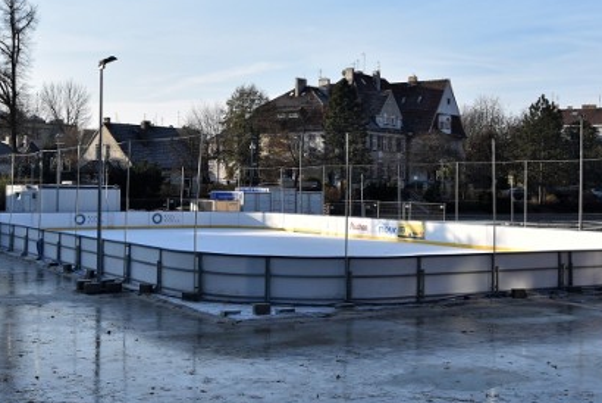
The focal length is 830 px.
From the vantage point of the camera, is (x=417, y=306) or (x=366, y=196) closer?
(x=417, y=306)

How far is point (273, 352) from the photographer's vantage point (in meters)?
12.4

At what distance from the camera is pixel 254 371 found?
11.1 metres

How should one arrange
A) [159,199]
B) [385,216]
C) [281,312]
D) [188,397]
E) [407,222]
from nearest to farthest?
[188,397]
[281,312]
[407,222]
[385,216]
[159,199]

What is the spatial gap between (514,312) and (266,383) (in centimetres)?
769

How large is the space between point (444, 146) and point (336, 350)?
204 ft

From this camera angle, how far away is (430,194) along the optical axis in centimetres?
6237

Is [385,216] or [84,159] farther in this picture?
[84,159]

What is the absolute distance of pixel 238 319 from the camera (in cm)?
1519

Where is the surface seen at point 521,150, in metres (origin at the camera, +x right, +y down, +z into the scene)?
(18.08, -4.13, 66.95)

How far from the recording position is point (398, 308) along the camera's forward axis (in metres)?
16.8

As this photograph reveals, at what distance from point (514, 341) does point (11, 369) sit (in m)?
7.53

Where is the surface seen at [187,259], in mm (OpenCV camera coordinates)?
(-2485, 1265, 18312)

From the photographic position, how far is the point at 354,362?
11.7 meters

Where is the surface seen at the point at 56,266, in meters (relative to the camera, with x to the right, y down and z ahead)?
(-7.33, 1.95, 25.29)

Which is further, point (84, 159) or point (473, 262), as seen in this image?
point (84, 159)

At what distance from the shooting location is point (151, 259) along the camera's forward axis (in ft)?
64.5

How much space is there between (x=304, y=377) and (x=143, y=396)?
212cm

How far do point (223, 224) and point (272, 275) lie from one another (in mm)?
31175

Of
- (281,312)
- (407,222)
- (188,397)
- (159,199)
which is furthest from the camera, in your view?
(159,199)

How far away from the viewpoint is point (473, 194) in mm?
62334

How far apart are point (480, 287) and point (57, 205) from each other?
31.9m

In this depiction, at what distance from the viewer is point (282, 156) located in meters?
66.5
